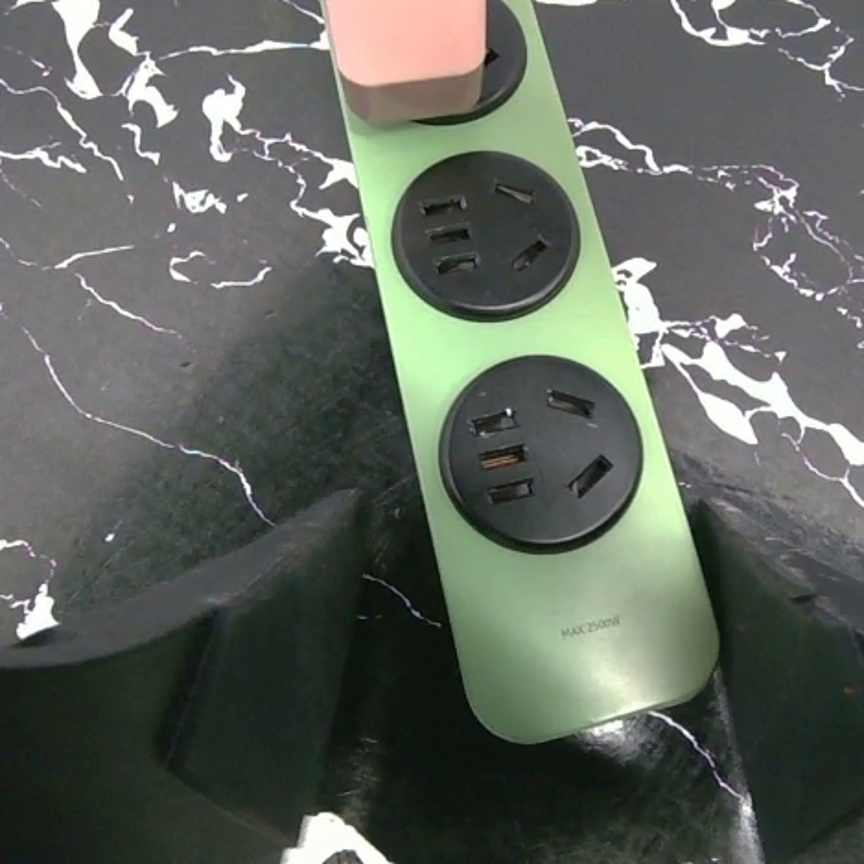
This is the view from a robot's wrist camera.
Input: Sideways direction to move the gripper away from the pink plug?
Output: right
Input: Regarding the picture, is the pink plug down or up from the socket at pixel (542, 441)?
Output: up
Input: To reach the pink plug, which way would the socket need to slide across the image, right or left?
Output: left
